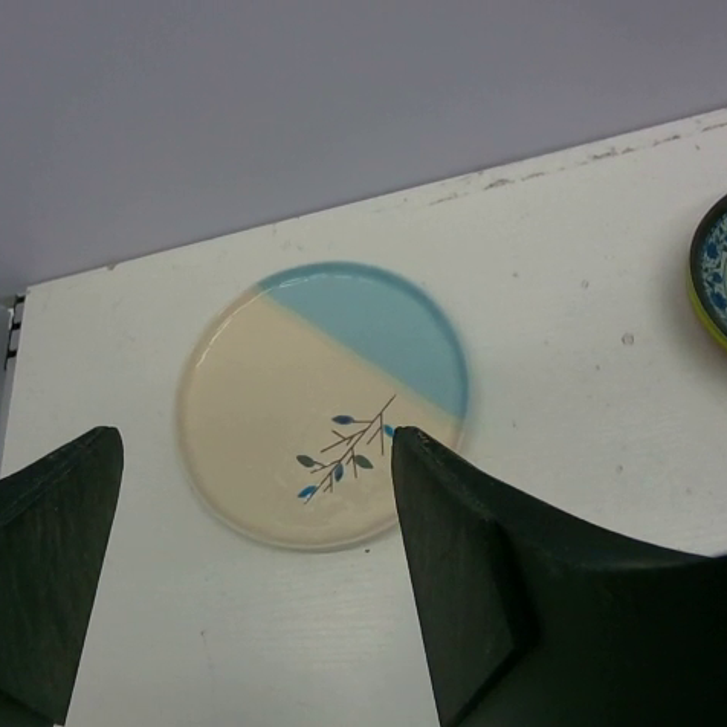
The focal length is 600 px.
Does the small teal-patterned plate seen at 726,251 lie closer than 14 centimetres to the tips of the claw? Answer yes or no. No
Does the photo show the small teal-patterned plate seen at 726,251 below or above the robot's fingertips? Above
